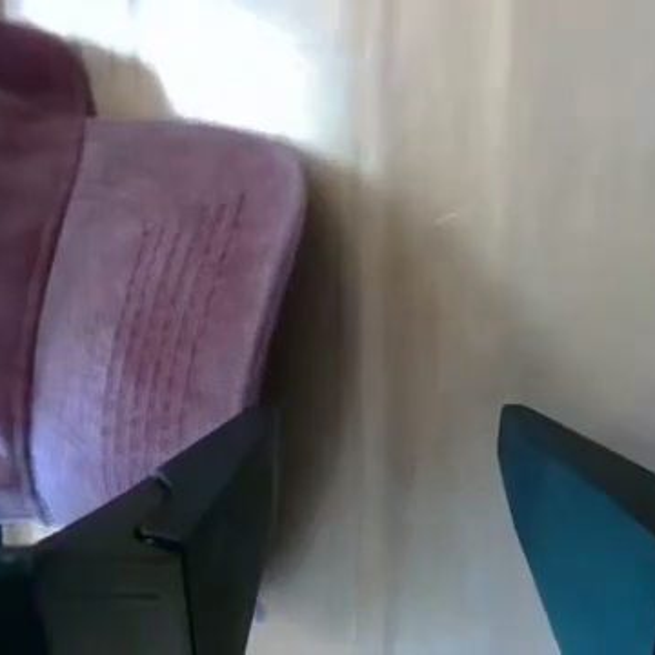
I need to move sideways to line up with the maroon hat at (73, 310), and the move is 8.1 cm left.
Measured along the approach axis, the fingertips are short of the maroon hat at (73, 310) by 4.7 cm.
